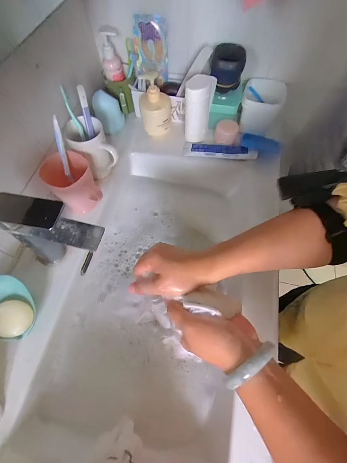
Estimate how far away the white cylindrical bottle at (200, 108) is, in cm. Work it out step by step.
Edges: (203, 74), (189, 142)
Real size ≈ 16.5 cm
Size in the image = √((203 − 189)² + (142 − 74)²) = 69 px
Focal length ≈ 230 px
Depth = focal length × real size / size in the image = 230 × 16.5 / 69 = 55.0 cm
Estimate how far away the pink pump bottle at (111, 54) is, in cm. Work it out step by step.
Edges: (106, 25), (116, 81)
Real size ≈ 14.0 cm
Size in the image = √((116 − 106)² + (81 − 25)²) = 57 px
Depth = focal length × real size / size in the image = 230 × 14.0 / 57 = 56.5 cm
